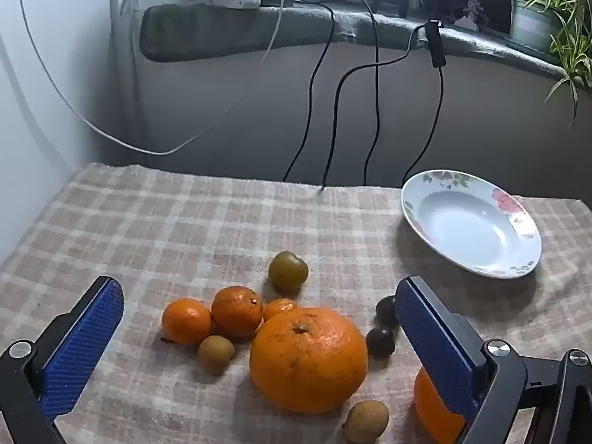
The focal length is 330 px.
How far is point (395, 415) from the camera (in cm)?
17.0
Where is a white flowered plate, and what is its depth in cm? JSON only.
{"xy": [461, 216], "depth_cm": 33.8}
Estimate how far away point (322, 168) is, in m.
0.545
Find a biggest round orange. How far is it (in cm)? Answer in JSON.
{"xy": [309, 354], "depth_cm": 16.3}
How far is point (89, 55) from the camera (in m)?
0.402
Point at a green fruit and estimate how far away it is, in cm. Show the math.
Location: (288, 272)
Edges: (271, 262), (303, 283)
Apparent span = sqrt((303 - 271)^2 + (283 - 262)^2) = 38 px
Real span ≈ 3.2 cm
Distance from the camera = focal length * real span / apparent span = 330 * 3.2 / 38 = 27.8 cm
